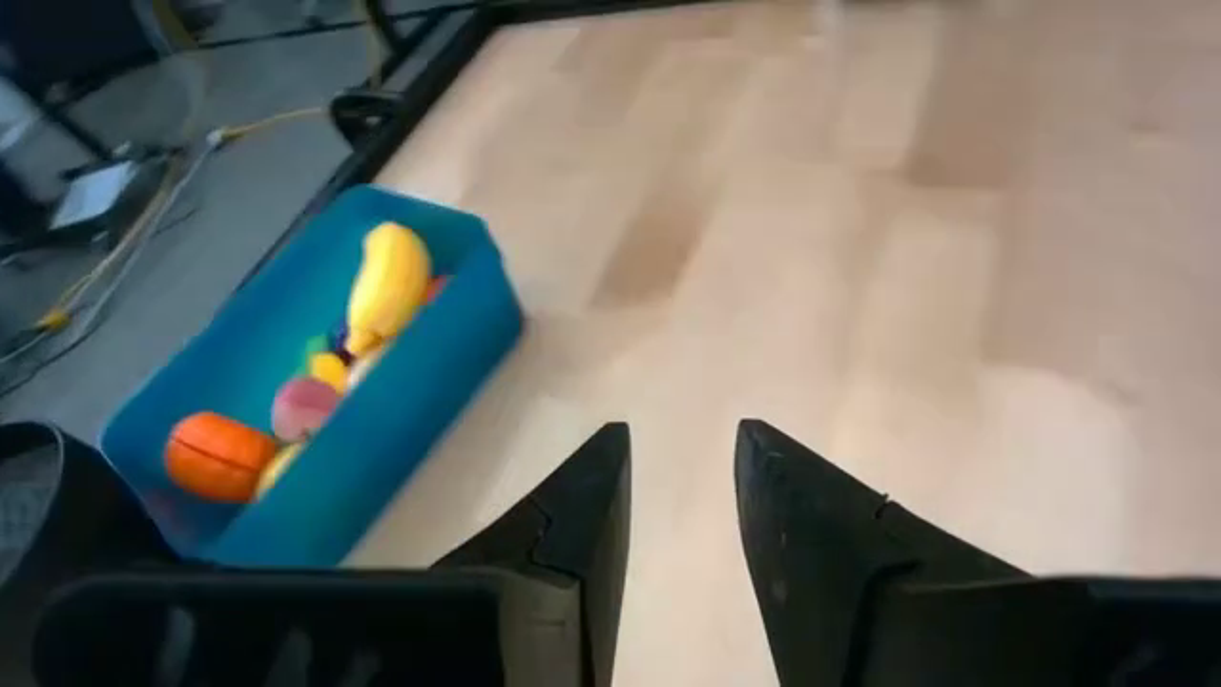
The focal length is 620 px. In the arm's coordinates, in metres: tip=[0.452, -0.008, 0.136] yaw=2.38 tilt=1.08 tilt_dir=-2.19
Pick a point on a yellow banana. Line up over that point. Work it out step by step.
Yellow banana: pixel (386, 279)
Going straight down, the gripper lands at: (754, 658)
Error right in the picture ≈ -0.152 m
Error up in the picture ≈ 0.171 m
Picture right, in the arm's axes = (cos(yaw), sin(yaw)) = (cos(2.38), sin(2.38)) = (-0.724, 0.690)
Picture up, in the arm's axes = (-sin(yaw), cos(yaw)) = (-0.690, -0.724)
Move = error right × picture right + error up × picture up = -0.152 × (-0.724, 0.690) + 0.171 × (-0.690, -0.724) = (-0.008, -0.229) m
Target = tip + move = (0.452, -0.008) + (-0.008, -0.229) = (0.444, -0.237) m
Distance to move = √((-0.008)² + (-0.229)²) = 0.229 m
Already lined up (within 0.02 m)? 0.229 ≥ 0.02, so no
